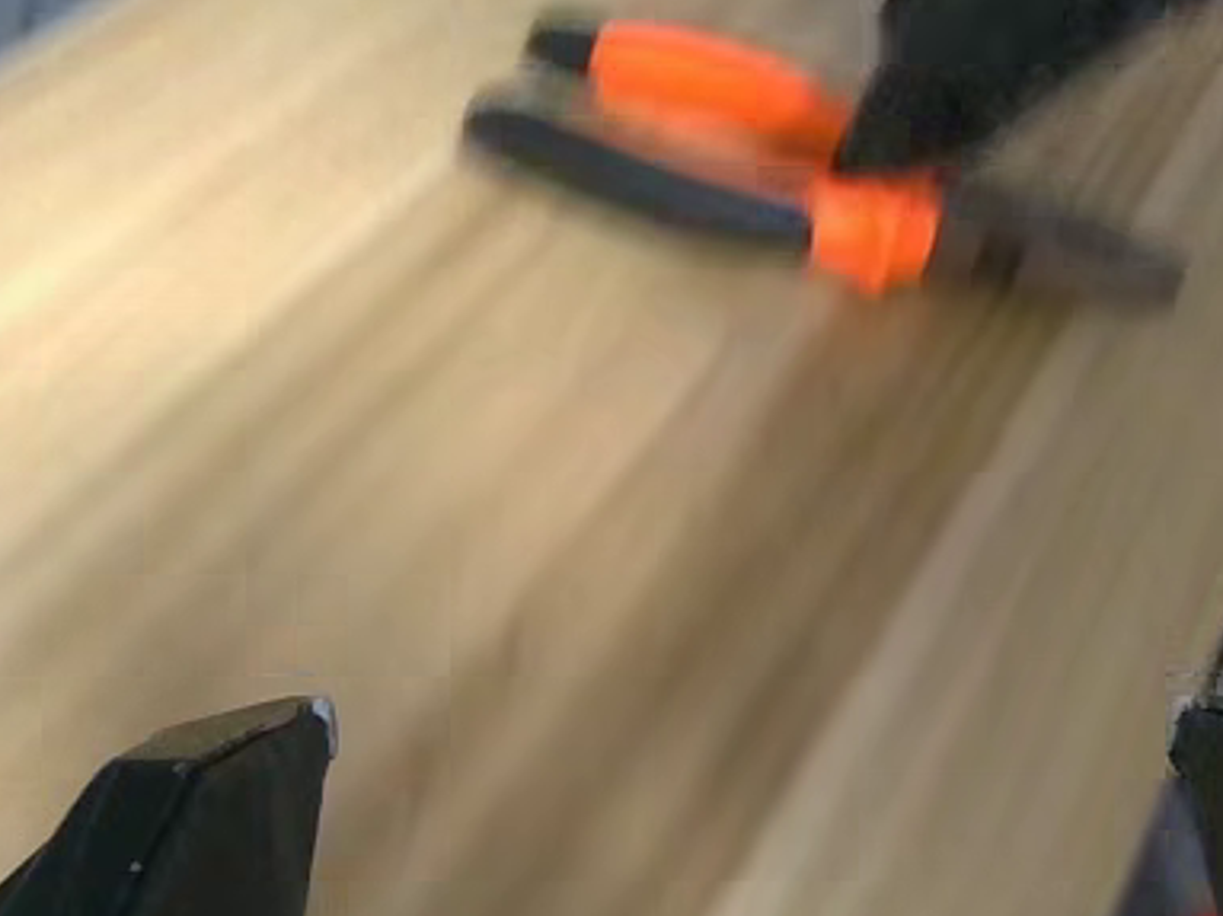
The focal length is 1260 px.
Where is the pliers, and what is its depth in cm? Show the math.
Position in the image: (672, 122)
Edges: (528, 74), (1172, 291)
Size in pixels = √((1172 - 528)² + (291 - 74)²) = 680 px
Real size ≈ 15.7 cm
Depth = focal length × real size / size in pixels = 1260 × 15.7 / 680 = 29.1 cm
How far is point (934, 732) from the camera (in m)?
0.22
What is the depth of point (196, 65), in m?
0.29
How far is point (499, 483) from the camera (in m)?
0.24
